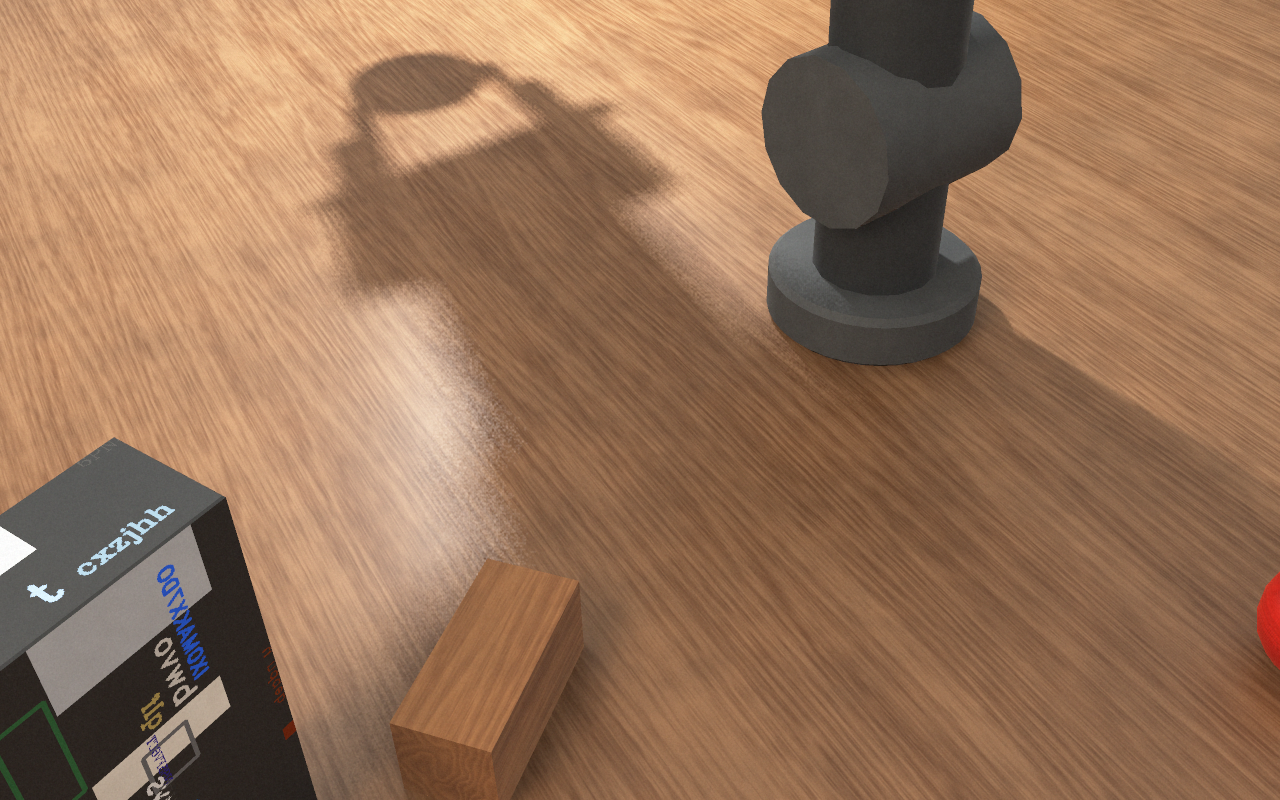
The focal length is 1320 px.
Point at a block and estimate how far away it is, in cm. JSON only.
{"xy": [489, 685], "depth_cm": 55.6}
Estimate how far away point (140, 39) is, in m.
1.183
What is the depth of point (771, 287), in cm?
81.8
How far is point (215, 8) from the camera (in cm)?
123.3
